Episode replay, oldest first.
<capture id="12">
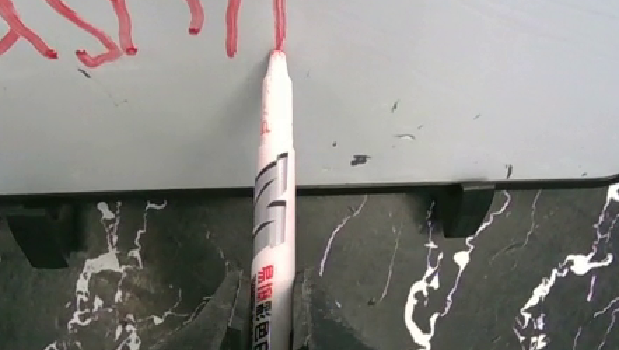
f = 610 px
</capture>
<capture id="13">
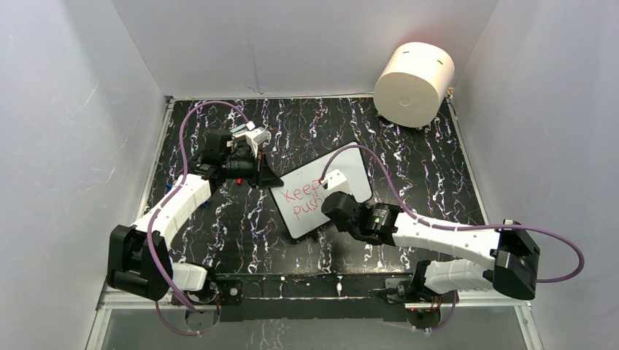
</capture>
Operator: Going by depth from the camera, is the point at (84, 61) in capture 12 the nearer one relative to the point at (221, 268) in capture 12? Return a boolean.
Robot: True
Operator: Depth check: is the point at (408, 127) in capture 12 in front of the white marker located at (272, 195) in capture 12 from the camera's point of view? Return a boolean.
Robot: False
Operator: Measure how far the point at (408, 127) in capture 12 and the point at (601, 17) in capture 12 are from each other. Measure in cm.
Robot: 6.3 cm
